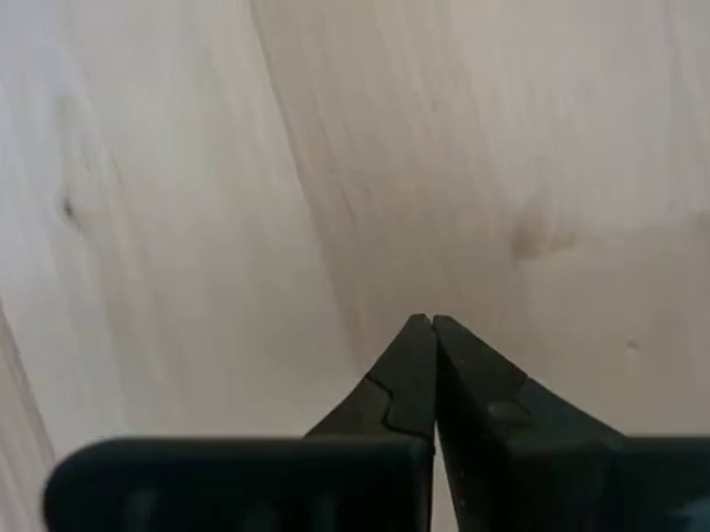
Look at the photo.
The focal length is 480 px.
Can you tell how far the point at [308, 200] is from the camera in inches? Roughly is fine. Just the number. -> 5
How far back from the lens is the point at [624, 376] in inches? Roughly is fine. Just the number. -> 5
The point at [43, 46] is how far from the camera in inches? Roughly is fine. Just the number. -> 5
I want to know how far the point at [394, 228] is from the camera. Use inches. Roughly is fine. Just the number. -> 5
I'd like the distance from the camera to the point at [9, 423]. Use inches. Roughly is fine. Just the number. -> 6
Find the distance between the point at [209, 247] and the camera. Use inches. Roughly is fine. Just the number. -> 5
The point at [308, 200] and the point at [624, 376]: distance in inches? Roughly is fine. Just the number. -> 4
